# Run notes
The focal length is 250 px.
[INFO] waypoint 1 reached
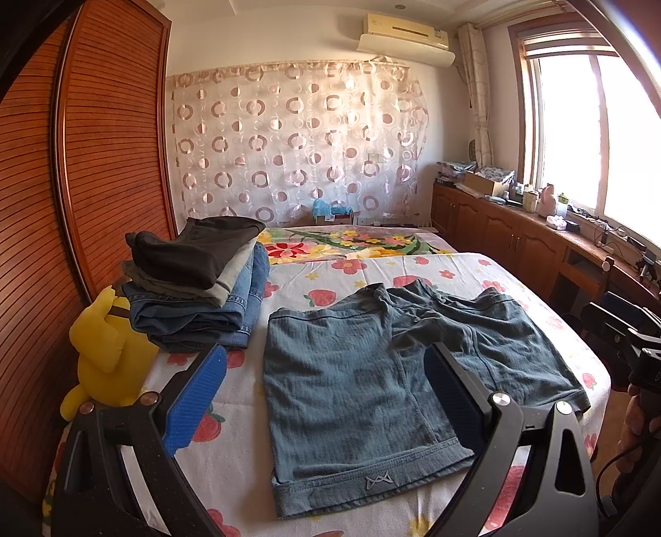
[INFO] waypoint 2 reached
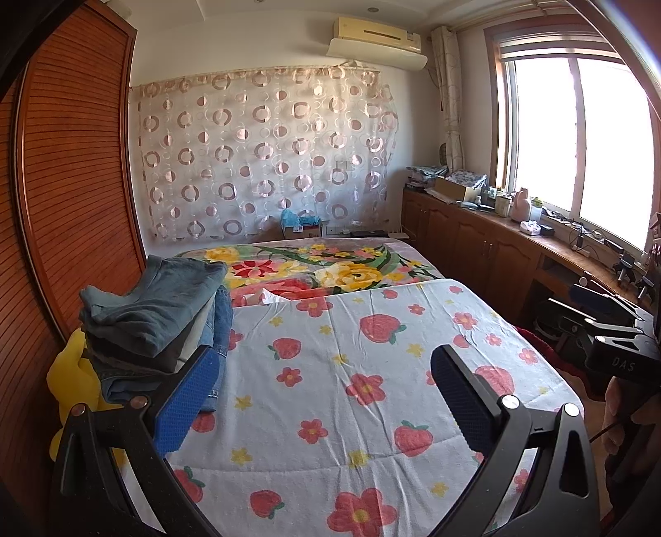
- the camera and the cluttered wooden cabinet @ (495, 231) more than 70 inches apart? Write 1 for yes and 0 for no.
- 0
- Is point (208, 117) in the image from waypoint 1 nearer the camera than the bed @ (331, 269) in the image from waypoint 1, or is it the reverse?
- The bed @ (331, 269) in the image from waypoint 1
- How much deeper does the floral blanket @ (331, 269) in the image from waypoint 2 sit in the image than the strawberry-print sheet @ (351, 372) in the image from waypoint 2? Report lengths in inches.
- 34.2 inches
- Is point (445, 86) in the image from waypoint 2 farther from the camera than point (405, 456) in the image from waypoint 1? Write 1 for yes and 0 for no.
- 1
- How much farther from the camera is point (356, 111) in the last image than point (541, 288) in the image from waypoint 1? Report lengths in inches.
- 26.4 inches
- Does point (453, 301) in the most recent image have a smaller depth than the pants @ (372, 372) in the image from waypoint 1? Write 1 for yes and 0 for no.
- 0
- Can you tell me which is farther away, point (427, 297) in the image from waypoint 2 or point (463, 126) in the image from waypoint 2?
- Point (463, 126) in the image from waypoint 2
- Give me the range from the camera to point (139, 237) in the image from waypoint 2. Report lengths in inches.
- 39.7 inches
